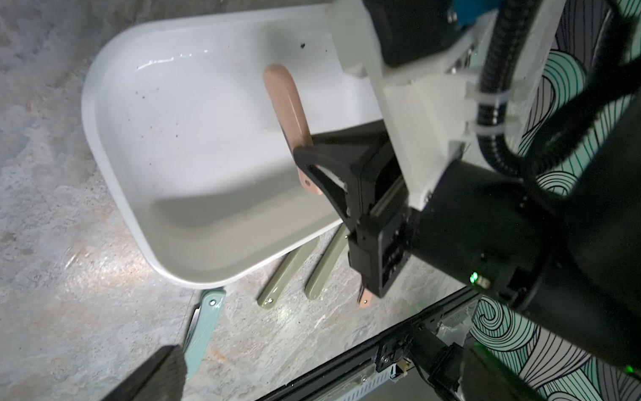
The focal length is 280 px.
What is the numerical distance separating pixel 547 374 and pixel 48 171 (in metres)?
0.948

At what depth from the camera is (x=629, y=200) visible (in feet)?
0.271

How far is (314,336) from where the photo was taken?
0.404m

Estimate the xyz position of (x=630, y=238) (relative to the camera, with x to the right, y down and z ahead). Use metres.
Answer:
(0.093, 0.011, 0.086)

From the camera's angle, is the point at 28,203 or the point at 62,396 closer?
the point at 28,203

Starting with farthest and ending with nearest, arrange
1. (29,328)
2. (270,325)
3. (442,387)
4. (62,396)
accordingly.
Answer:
(442,387) → (270,325) → (62,396) → (29,328)

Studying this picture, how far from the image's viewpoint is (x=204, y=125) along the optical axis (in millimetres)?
230

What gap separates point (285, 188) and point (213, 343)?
0.175m

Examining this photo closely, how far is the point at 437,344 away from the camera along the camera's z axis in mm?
537

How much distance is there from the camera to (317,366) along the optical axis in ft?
1.418

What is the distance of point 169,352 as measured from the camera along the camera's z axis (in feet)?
0.291

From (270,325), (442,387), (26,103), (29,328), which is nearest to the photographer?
(26,103)

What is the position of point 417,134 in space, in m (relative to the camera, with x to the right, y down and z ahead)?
(0.045, -0.028, 0.131)

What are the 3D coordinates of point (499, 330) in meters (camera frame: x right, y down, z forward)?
(0.463, 0.314, 0.742)

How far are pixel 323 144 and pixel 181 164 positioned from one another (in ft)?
0.388

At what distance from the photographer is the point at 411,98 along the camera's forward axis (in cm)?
12.5

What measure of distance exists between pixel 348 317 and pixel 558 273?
1.152 feet

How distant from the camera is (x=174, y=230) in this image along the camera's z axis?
24.1 centimetres

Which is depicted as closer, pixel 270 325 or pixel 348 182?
pixel 348 182

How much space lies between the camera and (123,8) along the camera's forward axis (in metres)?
0.181

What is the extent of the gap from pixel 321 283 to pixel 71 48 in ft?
1.007

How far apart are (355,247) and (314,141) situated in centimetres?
9.1

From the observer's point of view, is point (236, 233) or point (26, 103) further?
point (236, 233)
